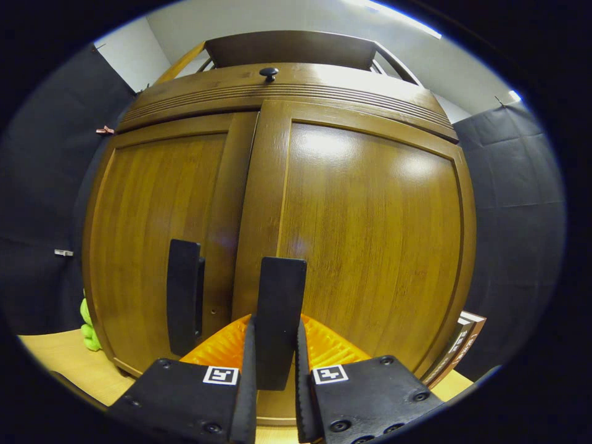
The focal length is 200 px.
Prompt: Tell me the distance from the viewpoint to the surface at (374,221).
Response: 167 millimeters, roughly.

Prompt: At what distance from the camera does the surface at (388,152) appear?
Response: That's 178 millimeters.

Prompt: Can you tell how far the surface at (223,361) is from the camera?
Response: About 67 millimeters from the camera.

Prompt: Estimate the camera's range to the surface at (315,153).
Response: It's about 175 millimeters away.

